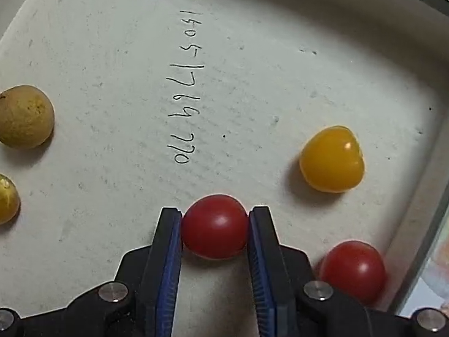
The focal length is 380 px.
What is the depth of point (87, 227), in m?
0.139
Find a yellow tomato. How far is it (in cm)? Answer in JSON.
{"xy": [332, 165], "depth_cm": 11.2}
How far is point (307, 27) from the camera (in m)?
0.141
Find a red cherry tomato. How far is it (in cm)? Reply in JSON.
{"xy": [216, 222], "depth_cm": 11.3}
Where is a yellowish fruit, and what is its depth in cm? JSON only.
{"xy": [22, 114], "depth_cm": 13.1}
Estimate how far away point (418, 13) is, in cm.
11.4
